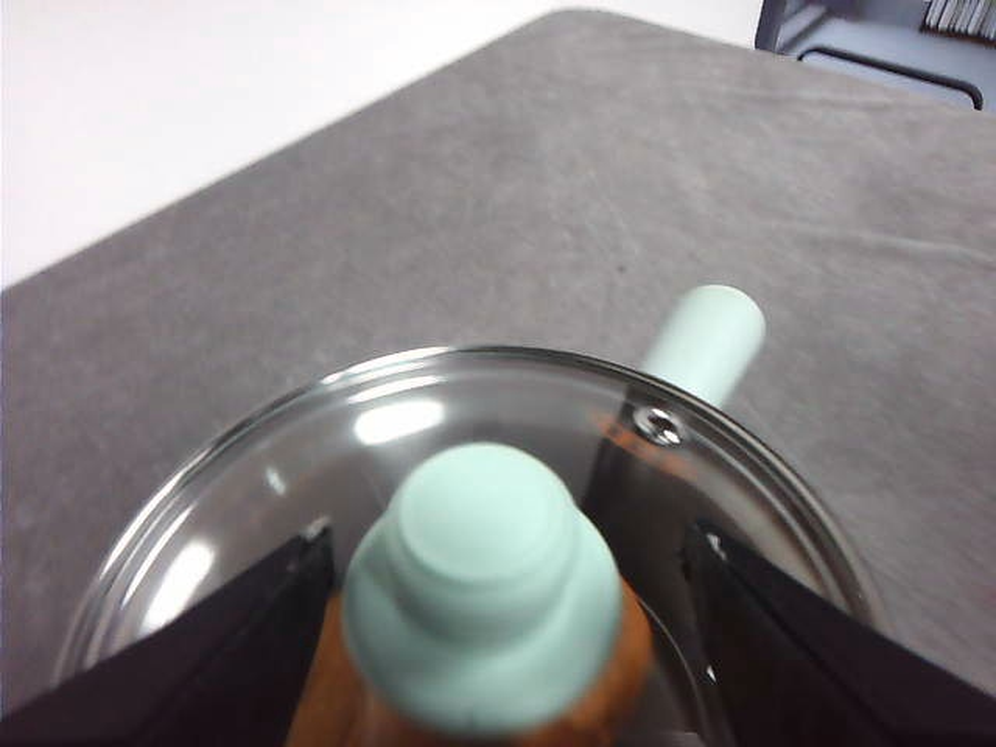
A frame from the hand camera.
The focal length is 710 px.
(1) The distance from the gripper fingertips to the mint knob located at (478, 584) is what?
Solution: 2.0 centimeters.
